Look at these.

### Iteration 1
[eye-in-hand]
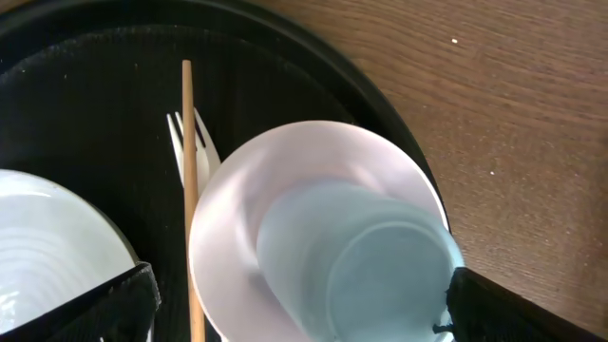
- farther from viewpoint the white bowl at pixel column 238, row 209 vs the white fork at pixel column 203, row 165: The white fork

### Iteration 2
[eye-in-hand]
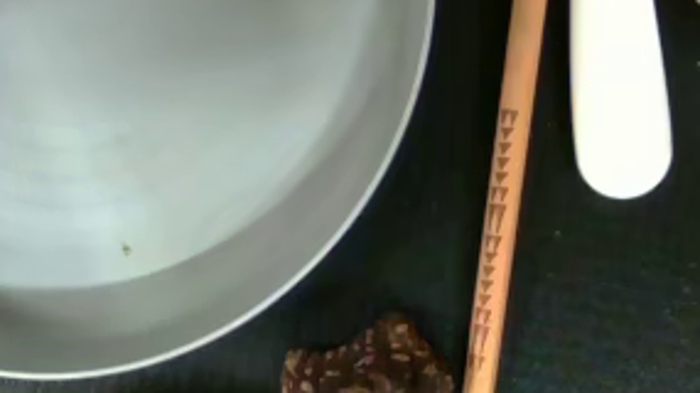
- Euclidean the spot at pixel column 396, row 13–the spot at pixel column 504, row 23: 1.1 in
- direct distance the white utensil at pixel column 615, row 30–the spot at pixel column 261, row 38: 3.4 in
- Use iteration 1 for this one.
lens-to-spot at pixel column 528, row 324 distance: 2.5 in
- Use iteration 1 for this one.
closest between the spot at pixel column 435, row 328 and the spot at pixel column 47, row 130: The spot at pixel column 435, row 328
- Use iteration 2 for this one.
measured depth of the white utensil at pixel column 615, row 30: 7.6 in
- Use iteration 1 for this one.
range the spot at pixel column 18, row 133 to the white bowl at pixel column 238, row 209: 6.5 in
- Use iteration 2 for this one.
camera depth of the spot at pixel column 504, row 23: 8.0 in
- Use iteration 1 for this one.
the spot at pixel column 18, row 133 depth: 7.7 in
